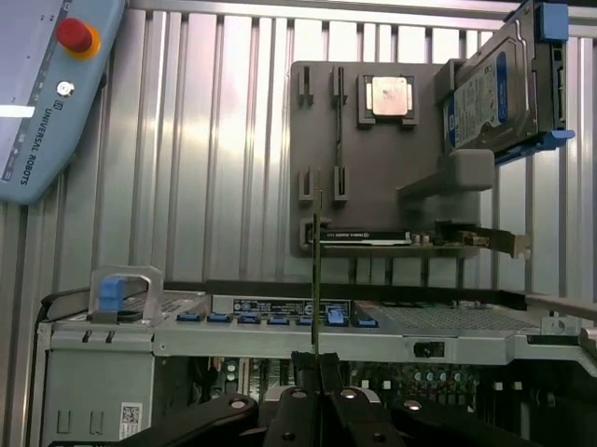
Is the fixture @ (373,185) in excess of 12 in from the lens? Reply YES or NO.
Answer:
YES
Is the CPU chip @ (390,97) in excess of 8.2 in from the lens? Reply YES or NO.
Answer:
YES
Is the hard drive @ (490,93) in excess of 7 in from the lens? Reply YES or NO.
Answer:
YES
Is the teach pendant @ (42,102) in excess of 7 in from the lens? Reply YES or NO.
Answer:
YES
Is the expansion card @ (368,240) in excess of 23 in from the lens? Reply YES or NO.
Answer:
NO
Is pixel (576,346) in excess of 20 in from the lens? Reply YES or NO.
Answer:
NO
